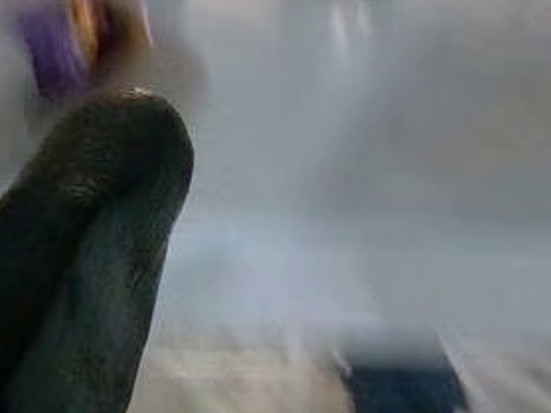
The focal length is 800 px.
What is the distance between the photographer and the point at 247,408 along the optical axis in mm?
1021

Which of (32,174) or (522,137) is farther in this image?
(522,137)

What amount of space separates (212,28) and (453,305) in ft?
0.602

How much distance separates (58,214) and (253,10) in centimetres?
31.6

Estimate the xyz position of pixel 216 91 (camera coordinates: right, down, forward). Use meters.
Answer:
(-0.022, -0.044, 0.300)

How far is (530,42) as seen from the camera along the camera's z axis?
1.152 ft

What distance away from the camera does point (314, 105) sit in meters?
0.295

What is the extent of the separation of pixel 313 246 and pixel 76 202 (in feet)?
0.517

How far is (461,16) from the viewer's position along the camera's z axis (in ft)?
1.235

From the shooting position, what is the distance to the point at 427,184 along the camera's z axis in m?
0.251

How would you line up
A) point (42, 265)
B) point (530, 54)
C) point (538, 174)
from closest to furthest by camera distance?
point (42, 265) → point (538, 174) → point (530, 54)

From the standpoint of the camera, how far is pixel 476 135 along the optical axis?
27.8cm

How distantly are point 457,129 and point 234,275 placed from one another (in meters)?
0.103

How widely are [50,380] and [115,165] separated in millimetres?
23

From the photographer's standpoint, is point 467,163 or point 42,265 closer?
point 42,265

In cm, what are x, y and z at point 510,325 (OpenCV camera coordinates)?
(7.0, 3.5, 23.2)

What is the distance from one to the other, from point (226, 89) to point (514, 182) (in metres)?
0.116

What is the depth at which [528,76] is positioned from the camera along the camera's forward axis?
0.320 metres

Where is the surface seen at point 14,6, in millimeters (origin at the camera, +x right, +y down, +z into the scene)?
(-90, -69, 278)

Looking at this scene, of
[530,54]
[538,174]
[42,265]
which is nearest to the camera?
[42,265]

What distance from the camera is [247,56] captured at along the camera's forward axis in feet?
1.088

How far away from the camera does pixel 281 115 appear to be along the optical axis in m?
0.288
